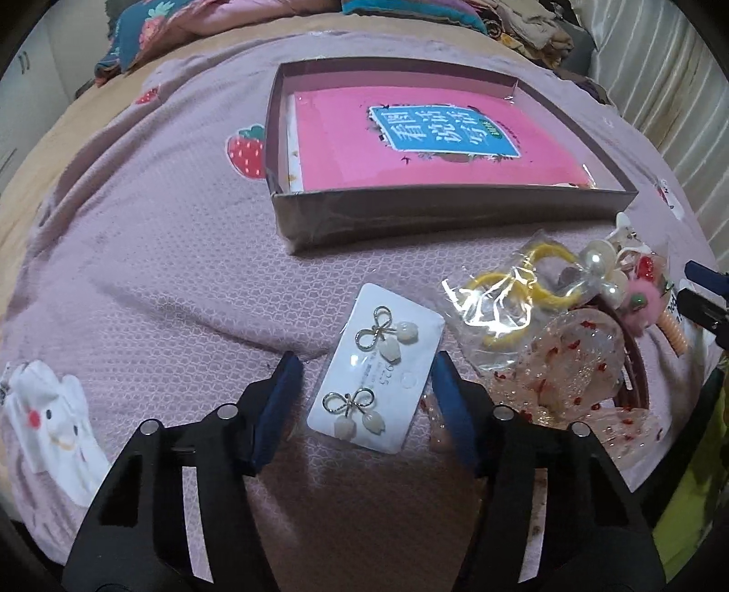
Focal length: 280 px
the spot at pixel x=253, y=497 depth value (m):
0.08
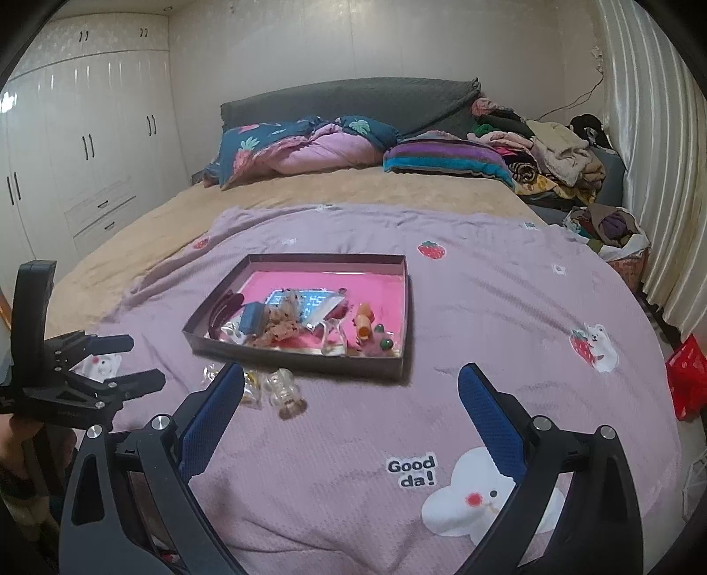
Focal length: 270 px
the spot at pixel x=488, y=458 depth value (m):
0.20
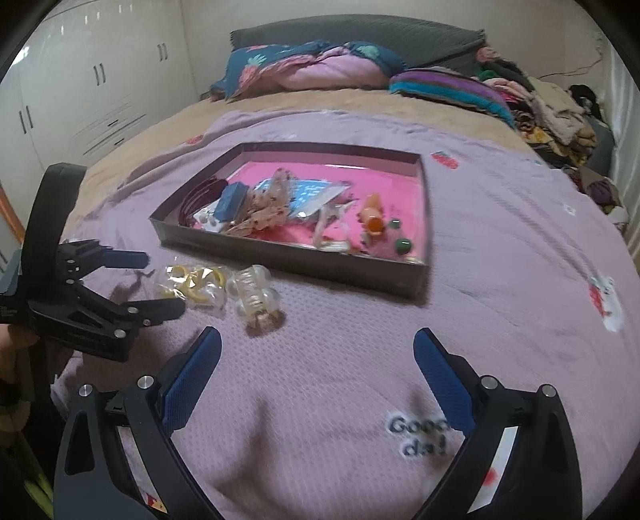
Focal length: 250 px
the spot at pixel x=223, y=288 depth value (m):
0.21
